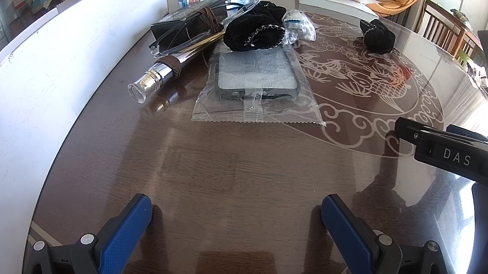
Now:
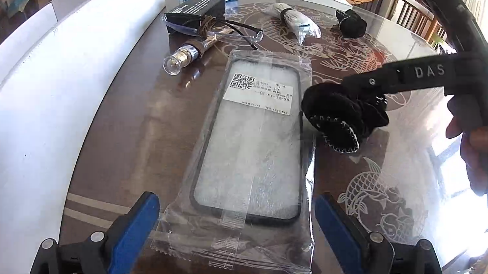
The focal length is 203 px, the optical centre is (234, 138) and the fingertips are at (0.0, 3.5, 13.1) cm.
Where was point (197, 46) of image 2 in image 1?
[170, 64]
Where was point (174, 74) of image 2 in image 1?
[141, 101]
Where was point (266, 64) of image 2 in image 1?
[254, 81]
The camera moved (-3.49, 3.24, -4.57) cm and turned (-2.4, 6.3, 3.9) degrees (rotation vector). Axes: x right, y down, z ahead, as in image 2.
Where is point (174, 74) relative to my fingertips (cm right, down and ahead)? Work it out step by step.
Match in image 1: (141, 101)
Lens distortion: small
With the camera's turn undone = (141, 101) rotated by (2.4, -6.3, -3.9) degrees = (109, 97)
Parallax in x = 109 − 174 = -65 px
Pixels from centre = 109 − 234 = -125 px
Depth = (focal length × move right − pixels from centre × move ahead) / parallax = (203 × (-3.49) − (-125) × (-4.57)) / (-65) = (-708.47 − 571.25) / (-65) = -1279.72 / (-65) = 19.7 cm
Right of the camera ≈ -6.2 cm
Down from the camera ≈ -6.7 cm
Offset = (right, down, depth) − fingertips = (-6.2, -6.7, 19.7) − (0.0, 3.5, 13.1) = (-6.2, -10.2, 6.6) cm
Would the fingertips close on that exact spot? no
